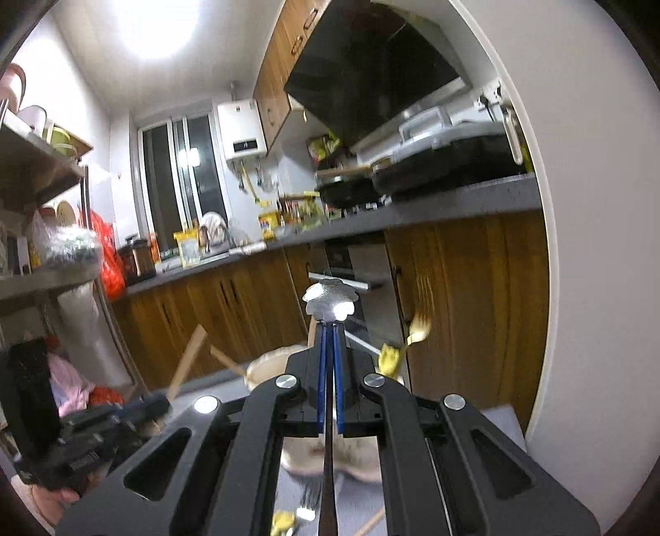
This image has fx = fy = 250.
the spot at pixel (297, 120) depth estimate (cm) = 142.3
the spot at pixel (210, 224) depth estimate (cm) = 168.3
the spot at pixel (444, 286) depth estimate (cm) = 45.9
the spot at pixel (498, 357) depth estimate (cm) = 36.3
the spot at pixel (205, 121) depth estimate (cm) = 186.3
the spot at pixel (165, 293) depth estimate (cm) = 129.6
